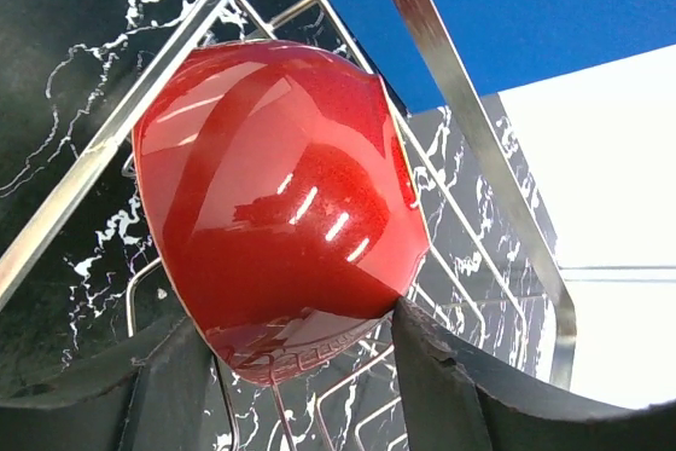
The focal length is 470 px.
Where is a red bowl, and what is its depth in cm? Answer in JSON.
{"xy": [280, 202], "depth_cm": 10.7}
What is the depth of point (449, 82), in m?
0.185
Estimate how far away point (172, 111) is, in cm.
10.7
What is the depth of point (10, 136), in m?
0.169
